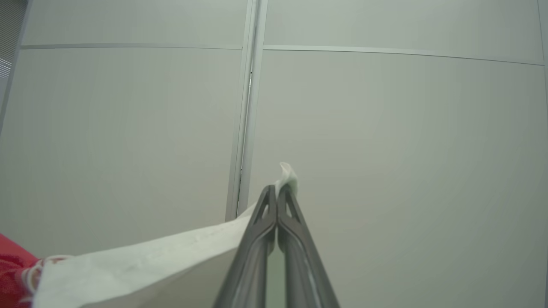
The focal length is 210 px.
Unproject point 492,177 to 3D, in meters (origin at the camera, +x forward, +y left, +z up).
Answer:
(0.639, -0.702, -0.016)

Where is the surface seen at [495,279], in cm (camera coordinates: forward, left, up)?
(61.1, -69.4, -33.3)

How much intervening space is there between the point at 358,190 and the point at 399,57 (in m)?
0.48

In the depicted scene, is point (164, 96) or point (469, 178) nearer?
point (469, 178)

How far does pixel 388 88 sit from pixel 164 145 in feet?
2.65

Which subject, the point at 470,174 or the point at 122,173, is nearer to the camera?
the point at 470,174

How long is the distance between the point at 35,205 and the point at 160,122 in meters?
0.59

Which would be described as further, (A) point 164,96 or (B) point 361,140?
(A) point 164,96

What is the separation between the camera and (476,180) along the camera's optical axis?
0.64 m

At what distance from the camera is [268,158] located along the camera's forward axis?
28.48 inches

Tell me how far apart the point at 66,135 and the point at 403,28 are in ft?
4.32

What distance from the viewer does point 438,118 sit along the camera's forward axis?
2.215ft

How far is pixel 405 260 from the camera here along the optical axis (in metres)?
0.65

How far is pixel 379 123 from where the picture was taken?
69.4cm

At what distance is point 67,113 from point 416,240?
1.35 m

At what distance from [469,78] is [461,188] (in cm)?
37.0

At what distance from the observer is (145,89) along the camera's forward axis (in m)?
0.80

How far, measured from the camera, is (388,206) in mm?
667

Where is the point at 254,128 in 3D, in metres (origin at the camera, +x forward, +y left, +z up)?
(0.741, 0.064, 0.155)

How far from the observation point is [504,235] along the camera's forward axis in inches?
24.42

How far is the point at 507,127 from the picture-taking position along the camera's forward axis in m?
0.65
